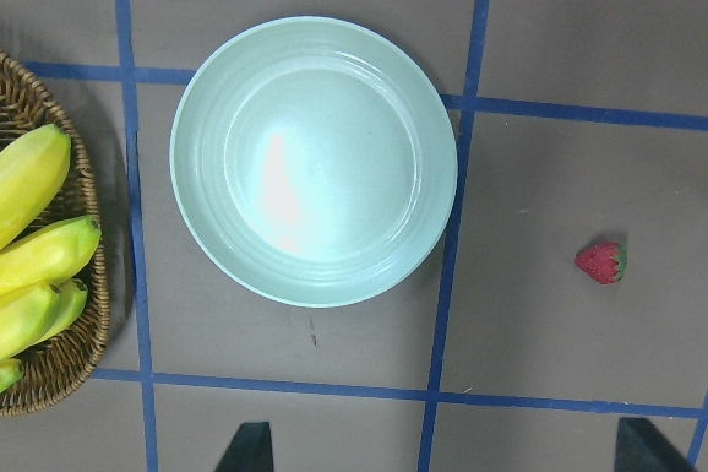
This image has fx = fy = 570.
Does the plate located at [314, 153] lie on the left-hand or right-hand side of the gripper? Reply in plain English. Aligning the TCP with the plate requires a shift to the left.
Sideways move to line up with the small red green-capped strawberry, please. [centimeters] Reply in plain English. The left/right gap between the gripper fingers and the small red green-capped strawberry measures 13.1 cm right.
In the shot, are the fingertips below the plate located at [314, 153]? Yes.
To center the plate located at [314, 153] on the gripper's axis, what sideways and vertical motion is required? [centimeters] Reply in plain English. To center the plate located at [314, 153] on the tool axis, the gripper moves 8.1 cm left and 8.4 cm up.
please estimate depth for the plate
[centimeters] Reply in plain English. Measured from the camera, the plate is 41.2 cm away.
